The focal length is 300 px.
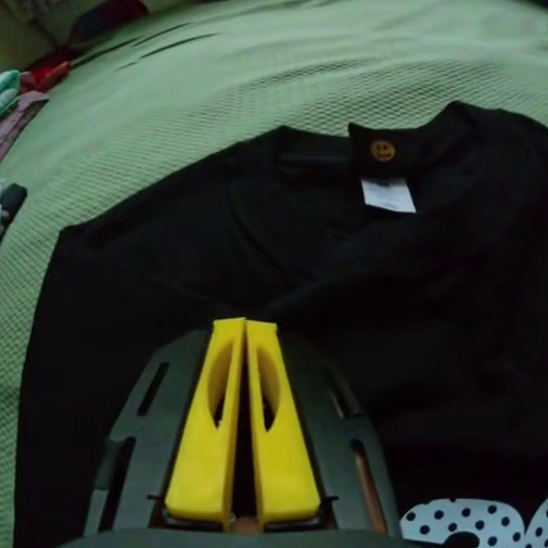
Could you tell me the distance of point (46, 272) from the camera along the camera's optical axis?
0.260m

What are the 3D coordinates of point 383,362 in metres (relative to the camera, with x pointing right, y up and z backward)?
(0.063, -0.048, -0.162)

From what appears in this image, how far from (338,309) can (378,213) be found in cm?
8.0

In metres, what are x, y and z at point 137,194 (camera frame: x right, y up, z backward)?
(-0.132, 0.082, -0.281)

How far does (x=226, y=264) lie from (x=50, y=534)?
271 mm

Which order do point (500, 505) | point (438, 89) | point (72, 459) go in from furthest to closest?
1. point (438, 89)
2. point (72, 459)
3. point (500, 505)

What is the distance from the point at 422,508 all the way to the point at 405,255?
149mm

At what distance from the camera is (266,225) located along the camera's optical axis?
0.231 m

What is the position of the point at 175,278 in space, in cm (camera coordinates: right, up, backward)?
(-7.4, -0.2, -22.3)

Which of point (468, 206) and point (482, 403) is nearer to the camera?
point (482, 403)

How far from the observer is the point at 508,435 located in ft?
0.408

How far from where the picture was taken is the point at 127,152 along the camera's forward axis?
0.343 metres

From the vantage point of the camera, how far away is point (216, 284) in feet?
0.695

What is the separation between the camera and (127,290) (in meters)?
0.229

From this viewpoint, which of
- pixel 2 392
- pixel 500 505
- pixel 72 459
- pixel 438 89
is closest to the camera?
pixel 500 505

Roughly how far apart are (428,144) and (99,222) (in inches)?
12.02

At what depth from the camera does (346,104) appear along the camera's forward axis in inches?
11.85

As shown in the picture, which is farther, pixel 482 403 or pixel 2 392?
pixel 2 392

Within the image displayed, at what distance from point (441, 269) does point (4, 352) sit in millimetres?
396

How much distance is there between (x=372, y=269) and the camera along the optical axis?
0.183 m

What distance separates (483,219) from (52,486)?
1.225 feet

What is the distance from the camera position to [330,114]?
0.970 ft

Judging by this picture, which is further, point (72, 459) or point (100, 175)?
point (100, 175)
